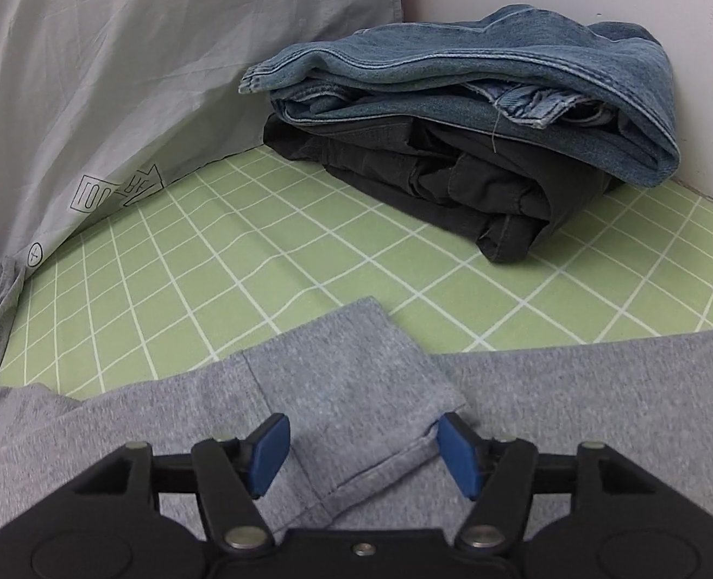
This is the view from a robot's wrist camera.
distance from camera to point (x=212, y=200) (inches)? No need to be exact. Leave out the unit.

14

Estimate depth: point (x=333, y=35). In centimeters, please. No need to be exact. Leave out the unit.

41

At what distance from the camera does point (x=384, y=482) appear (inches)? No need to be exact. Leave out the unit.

5

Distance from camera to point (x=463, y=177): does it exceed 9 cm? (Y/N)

Y

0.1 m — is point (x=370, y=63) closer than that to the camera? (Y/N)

N

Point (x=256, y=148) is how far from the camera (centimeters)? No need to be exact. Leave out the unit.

44

